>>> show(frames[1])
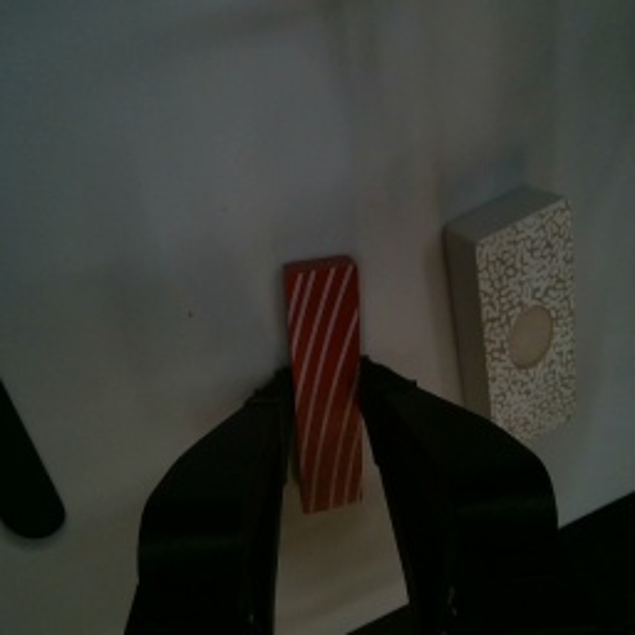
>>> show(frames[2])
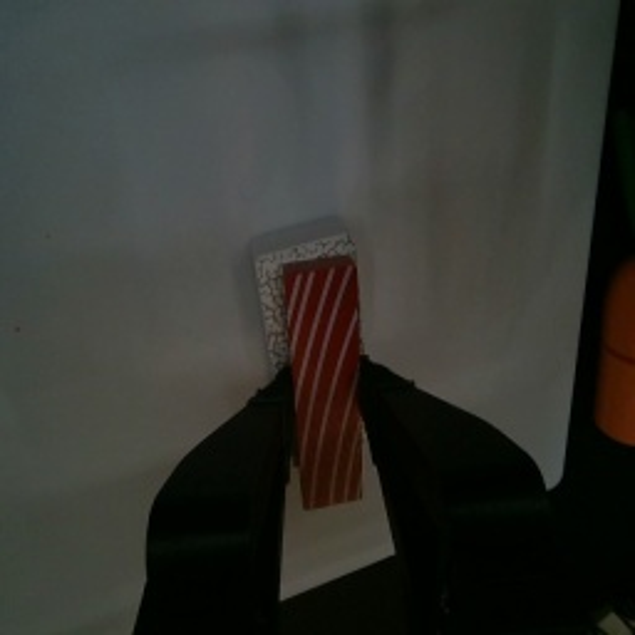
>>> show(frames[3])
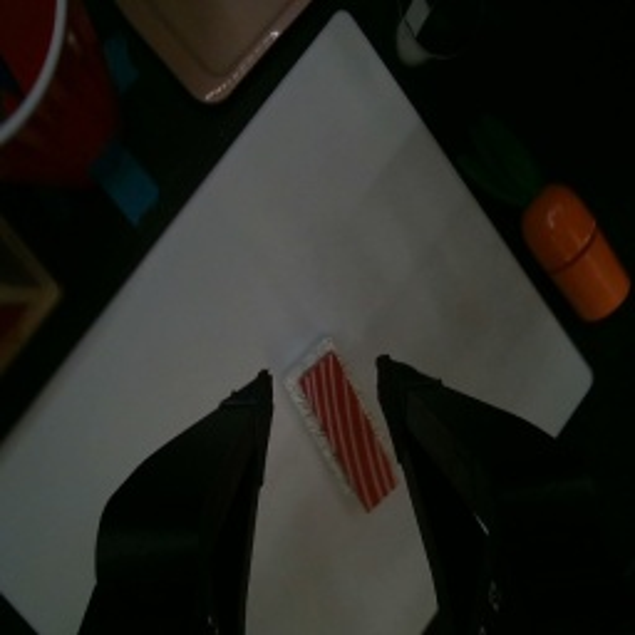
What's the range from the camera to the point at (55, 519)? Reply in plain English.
Roughly 23.9 centimeters from the viewpoint.
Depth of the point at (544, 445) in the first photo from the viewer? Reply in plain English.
It's about 16.8 centimeters away.
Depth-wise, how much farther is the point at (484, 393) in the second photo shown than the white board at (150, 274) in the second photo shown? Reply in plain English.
It's 4.3 centimeters deeper.
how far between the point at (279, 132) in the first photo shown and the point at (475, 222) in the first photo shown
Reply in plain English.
It's about 6.6 centimeters.
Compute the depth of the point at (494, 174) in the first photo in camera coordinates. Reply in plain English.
The camera is 13.0 centimeters from the point at (494, 174) in the first photo.
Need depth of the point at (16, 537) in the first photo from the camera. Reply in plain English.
It's 14.0 centimeters away.
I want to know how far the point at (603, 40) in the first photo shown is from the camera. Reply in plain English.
The camera is 12.5 centimeters from the point at (603, 40) in the first photo shown.
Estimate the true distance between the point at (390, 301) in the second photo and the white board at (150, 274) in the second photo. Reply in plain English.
About 9.5 centimeters.
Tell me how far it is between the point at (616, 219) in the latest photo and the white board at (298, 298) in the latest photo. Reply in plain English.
About 22.8 centimeters apart.
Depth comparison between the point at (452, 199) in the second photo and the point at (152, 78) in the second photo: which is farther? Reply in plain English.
The point at (452, 199) in the second photo is deeper.
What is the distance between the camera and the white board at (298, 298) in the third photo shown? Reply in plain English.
Roughly 24.6 centimeters from the viewpoint.
